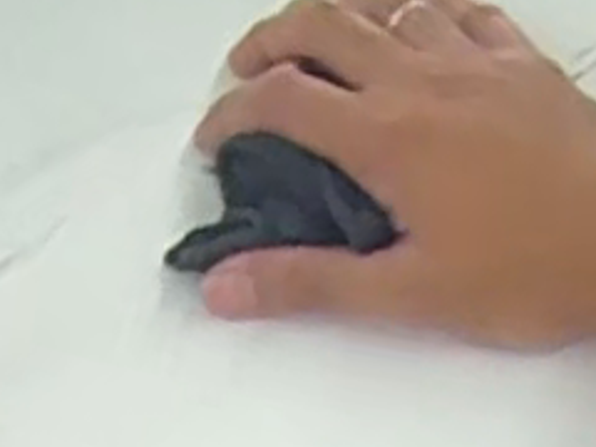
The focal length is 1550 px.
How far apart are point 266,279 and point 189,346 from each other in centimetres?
3.2

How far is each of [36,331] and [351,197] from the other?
0.104 m

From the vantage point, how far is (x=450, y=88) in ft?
1.531

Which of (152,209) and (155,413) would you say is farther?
(152,209)

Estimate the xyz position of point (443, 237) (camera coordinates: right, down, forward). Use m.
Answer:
(0.042, 0.004, 0.453)

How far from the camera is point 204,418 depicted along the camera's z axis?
46.4 centimetres

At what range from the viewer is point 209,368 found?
0.473m

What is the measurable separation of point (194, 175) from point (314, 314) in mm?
72

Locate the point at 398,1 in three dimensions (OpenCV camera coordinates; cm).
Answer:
(3.3, -7.3, 50.6)

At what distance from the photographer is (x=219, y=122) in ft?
1.660

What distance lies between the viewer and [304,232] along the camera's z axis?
0.470 meters

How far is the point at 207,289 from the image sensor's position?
0.479 meters

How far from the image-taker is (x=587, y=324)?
0.452 m

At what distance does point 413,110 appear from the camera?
46.0 cm

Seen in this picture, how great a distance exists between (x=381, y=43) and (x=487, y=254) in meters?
0.081

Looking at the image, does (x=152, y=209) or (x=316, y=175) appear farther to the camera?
(x=152, y=209)

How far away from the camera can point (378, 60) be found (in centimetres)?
47.9

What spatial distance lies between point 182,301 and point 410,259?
0.242 ft

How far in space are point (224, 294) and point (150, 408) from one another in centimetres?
4.0

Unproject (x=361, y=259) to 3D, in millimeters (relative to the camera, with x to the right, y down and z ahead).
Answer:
(19, 11, 464)
